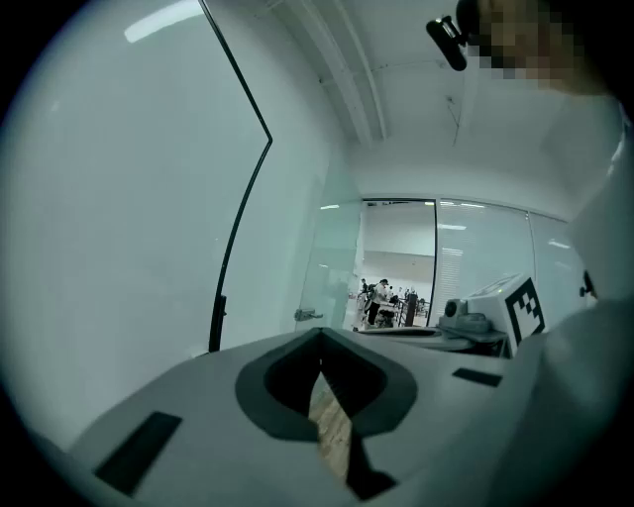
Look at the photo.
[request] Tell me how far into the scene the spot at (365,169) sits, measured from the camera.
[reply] About 179 cm.
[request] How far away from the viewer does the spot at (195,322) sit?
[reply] About 55 cm.
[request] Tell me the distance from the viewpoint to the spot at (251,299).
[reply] About 83 cm.
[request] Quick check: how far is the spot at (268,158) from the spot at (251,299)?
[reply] About 88 cm.
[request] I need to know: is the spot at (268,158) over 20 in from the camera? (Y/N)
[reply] Y.
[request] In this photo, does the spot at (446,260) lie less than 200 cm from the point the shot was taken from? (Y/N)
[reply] Y.
